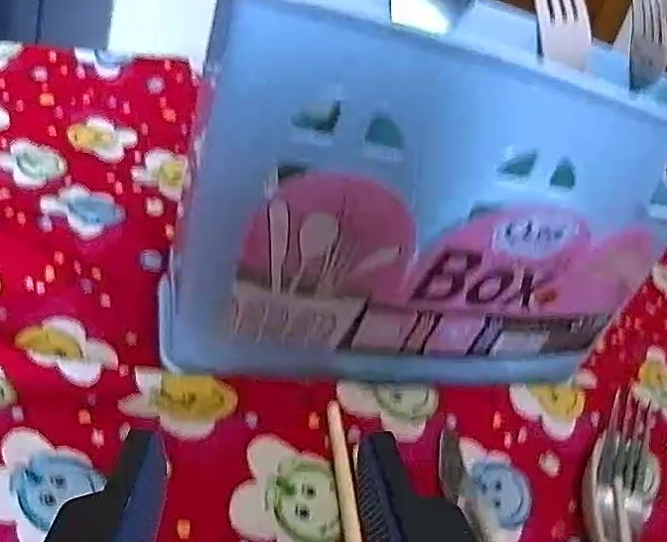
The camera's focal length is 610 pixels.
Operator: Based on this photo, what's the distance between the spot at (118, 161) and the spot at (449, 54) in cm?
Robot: About 21.0 cm
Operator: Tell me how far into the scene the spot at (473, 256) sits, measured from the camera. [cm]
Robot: About 18.8 cm
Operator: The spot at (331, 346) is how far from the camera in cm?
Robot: About 20.8 cm
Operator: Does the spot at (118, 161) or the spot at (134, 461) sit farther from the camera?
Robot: The spot at (118, 161)
